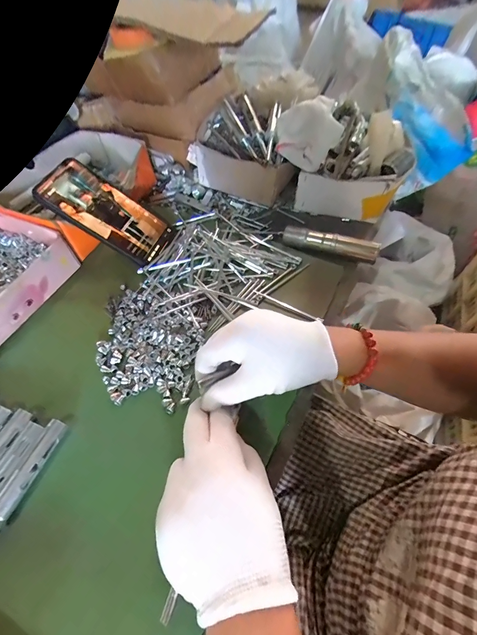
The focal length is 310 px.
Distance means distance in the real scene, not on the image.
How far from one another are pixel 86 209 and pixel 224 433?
0.310 metres

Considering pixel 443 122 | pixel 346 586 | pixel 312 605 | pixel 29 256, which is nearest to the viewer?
pixel 346 586

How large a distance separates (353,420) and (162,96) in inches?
20.54

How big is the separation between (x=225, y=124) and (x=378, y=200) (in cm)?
24.5

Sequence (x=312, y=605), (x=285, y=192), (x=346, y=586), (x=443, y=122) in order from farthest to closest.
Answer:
(x=443, y=122), (x=285, y=192), (x=312, y=605), (x=346, y=586)

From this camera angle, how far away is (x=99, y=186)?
384 mm

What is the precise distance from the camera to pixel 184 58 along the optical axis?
1.197ft

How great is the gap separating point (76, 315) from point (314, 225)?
351mm

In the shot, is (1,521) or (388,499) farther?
(388,499)

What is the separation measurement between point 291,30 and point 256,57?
0.165 m

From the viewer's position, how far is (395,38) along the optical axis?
0.683m

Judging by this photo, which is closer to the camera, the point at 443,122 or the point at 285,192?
the point at 285,192

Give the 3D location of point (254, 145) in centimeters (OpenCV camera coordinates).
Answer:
(2.3, -24.5, 43.5)

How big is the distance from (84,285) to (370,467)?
0.430 metres

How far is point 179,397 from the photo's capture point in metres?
0.308

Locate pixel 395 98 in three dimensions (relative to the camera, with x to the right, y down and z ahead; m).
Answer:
(0.344, -0.480, 0.668)

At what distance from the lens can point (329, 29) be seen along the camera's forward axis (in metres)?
0.991

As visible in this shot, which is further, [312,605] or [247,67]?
[247,67]

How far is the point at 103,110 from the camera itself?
1.638ft

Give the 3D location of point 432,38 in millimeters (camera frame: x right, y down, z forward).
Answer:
(669, -960, 1051)

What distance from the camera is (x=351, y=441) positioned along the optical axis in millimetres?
392

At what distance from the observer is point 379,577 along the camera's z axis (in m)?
0.242

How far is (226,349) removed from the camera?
26.0 cm
